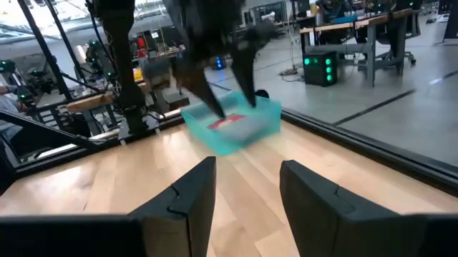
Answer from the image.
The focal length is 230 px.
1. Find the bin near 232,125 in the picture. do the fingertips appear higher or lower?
lower
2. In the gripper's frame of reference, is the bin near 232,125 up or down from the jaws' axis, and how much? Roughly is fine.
11 centimeters down
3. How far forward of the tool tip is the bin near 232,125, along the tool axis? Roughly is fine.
36 centimeters
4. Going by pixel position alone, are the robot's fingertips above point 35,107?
no
